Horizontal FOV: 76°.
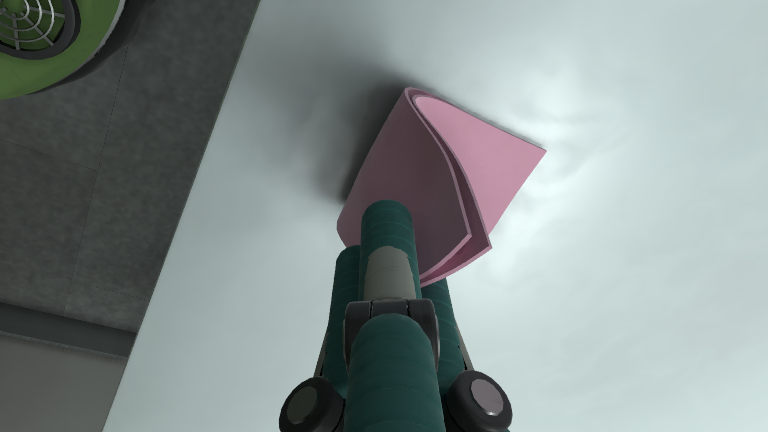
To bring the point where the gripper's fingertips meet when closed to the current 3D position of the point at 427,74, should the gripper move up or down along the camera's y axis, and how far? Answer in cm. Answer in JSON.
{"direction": "up", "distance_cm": 6.4}

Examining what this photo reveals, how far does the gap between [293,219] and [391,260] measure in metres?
0.103

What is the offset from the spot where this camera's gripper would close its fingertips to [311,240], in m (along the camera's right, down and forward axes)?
(-0.032, -0.004, 0.077)

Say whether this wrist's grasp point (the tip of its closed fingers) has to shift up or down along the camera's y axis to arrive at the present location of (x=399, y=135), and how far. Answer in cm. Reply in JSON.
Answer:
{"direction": "up", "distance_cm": 4.0}

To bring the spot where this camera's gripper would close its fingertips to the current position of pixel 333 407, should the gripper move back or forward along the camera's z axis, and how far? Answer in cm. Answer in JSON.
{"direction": "back", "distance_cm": 3.4}

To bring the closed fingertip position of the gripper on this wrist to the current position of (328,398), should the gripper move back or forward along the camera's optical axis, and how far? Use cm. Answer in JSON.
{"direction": "back", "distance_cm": 3.4}

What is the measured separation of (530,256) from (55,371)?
4.128 feet

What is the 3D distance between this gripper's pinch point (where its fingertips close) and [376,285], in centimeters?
3.4

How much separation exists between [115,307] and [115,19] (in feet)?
2.585

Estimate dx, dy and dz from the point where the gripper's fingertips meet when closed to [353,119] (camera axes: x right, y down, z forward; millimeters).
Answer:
(-12, -50, 46)

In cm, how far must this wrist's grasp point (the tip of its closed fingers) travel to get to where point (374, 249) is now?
2.0

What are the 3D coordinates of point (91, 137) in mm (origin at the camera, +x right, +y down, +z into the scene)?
(-567, -152, 954)

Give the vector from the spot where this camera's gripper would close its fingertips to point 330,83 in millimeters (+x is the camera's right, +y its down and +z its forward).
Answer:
(-20, -60, 37)

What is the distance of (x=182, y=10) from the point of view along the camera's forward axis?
0.838 meters

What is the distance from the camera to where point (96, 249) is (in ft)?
3.645

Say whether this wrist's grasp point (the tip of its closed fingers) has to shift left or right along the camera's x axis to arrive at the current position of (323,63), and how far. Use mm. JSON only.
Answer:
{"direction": "left", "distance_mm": 22}

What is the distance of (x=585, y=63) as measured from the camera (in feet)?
0.574

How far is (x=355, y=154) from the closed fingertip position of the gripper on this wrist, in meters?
0.068

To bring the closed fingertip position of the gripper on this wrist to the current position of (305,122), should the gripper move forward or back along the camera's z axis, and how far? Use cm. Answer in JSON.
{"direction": "forward", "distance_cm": 4.5}

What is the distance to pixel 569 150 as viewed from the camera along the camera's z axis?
0.196 meters
